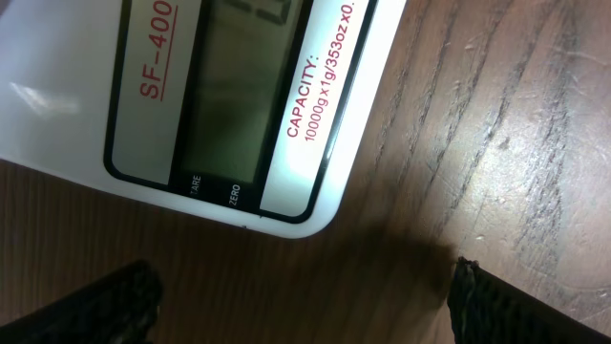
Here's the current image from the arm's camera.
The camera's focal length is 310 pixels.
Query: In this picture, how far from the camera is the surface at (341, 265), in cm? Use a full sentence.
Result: From the viewpoint of this photo, the surface at (341, 265) is 10.3 centimetres away.
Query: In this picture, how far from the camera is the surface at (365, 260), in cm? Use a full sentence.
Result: From the viewpoint of this photo, the surface at (365, 260) is 10.2 centimetres away.
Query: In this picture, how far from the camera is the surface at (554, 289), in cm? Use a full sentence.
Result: From the viewpoint of this photo, the surface at (554, 289) is 9.8 centimetres away.
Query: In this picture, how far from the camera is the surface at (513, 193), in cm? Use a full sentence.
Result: From the viewpoint of this photo, the surface at (513, 193) is 9.3 centimetres away.
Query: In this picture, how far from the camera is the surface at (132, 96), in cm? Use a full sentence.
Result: From the viewpoint of this photo, the surface at (132, 96) is 7.5 centimetres away.
